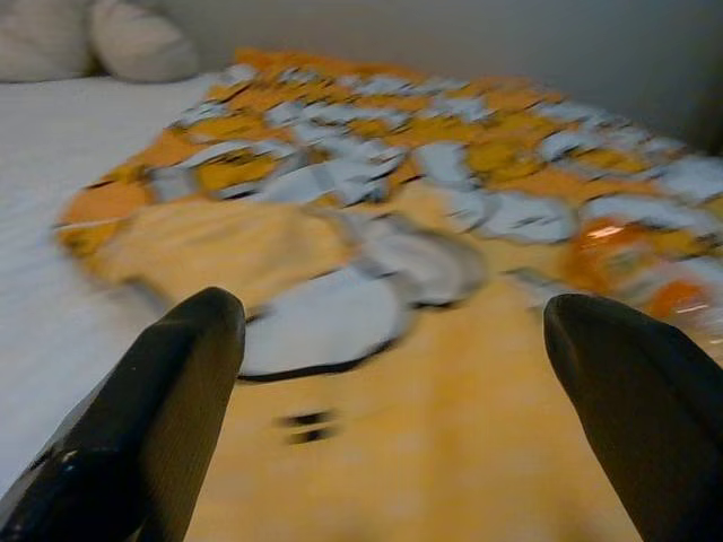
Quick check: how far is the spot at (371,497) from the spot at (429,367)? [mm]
64 millimetres
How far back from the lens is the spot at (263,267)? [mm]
297 millimetres
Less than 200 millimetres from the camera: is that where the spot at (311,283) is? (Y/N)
N
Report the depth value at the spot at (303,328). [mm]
247 millimetres
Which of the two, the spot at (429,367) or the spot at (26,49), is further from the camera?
the spot at (26,49)
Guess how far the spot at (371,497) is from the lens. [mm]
180 millimetres
